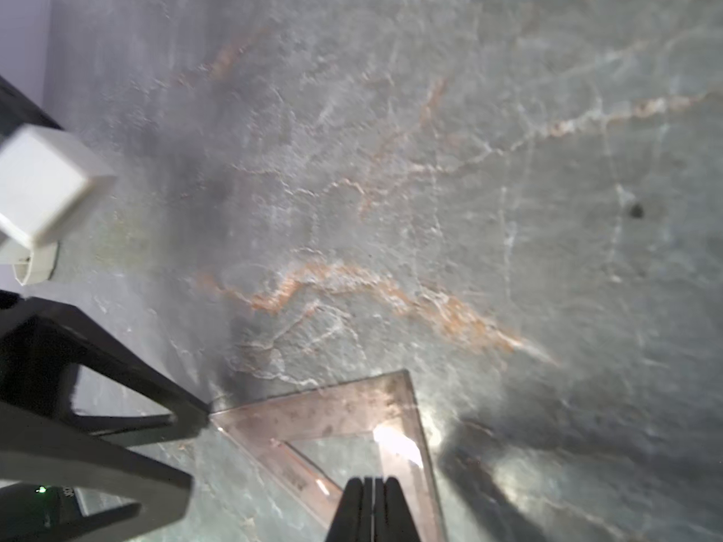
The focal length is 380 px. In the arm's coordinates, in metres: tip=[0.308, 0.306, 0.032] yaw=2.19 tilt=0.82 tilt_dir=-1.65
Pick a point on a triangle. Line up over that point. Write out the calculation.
Triangle: pixel (334, 409)
Where the gripper would land: (417, 472)
Offset right in the image ≈ -0.035 m
Offset up in the image ≈ 0.011 m
Image right, in the arm's axes = (cos(yaw), sin(yaw)) = (cos(2.19), sin(2.19)) = (-0.580, 0.814)
Image up, in the arm's axes = (-sin(yaw), cos(yaw)) = (-0.814, -0.580)
Move = offset right × image right + offset up × image up = -0.035 × (-0.580, 0.814) + 0.011 × (-0.814, -0.580) = (0.011, -0.035) m
Goal = tip + move = (0.308, 0.306) + (0.011, -0.035) = (0.319, 0.271) m
Length of the move = √(0.011² + (-0.035)²) = 0.037 m
Lined up to begin with (within 0.02 m)? 0.037 ≥ 0.02, so no
